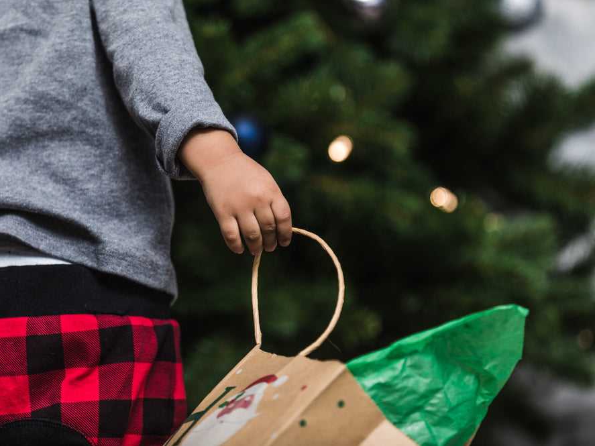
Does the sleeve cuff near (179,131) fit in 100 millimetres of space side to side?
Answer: yes
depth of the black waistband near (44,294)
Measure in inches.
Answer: 26.4 inches
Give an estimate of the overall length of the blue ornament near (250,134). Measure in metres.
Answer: 0.054 metres
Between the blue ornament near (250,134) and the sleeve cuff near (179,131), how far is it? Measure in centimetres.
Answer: 29.5 centimetres
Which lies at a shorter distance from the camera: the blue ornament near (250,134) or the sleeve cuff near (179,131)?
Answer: the sleeve cuff
